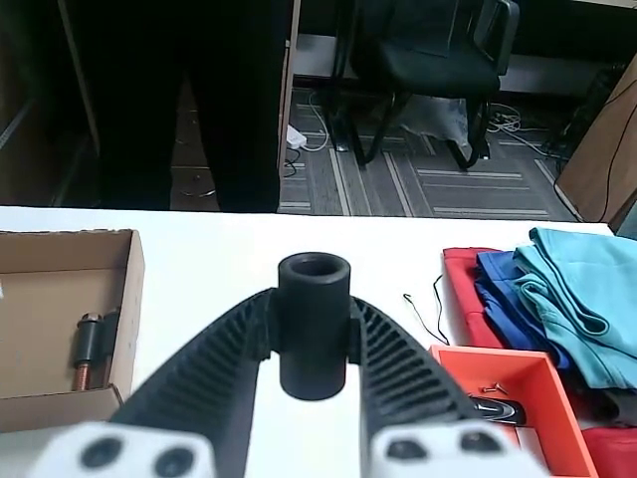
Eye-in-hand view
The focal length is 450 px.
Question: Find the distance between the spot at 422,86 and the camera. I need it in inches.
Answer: Maybe 66.9 inches.

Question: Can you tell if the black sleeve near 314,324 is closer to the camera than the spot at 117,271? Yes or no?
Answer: yes

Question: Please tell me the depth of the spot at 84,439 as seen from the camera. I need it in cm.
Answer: Around 7.4 centimetres.

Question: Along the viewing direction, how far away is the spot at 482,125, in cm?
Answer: I'd say 189.1 centimetres.

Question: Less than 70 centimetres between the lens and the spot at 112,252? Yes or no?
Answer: yes

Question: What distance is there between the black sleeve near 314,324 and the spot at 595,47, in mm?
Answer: roughly 2707 millimetres

